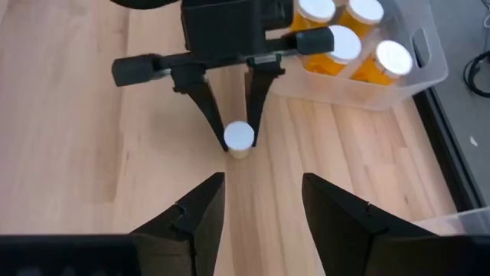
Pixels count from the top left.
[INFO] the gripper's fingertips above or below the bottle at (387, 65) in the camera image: Below
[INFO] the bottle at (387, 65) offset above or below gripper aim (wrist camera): Up 37mm
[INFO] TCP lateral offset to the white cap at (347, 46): Right 99mm
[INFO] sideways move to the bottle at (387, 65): Right 140mm
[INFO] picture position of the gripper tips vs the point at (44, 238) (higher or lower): Higher
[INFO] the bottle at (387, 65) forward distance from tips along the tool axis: 172mm
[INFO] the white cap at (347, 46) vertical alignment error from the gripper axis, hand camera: Up 56mm
